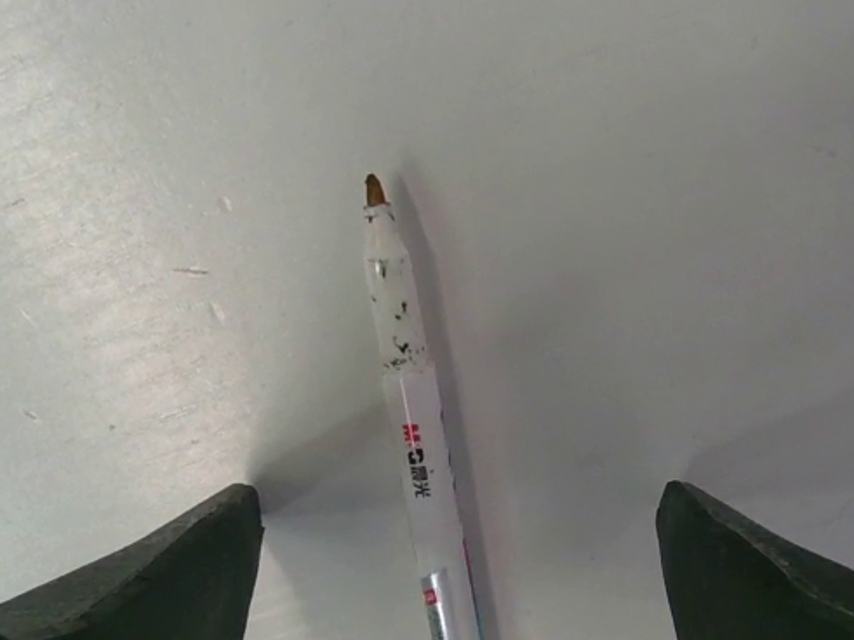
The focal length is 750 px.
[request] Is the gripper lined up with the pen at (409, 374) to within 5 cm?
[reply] yes
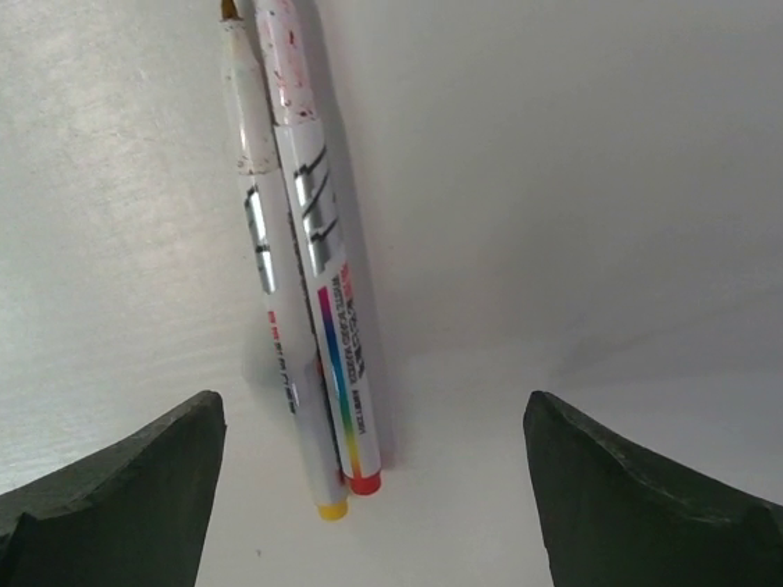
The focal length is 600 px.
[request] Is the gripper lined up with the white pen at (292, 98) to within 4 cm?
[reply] no
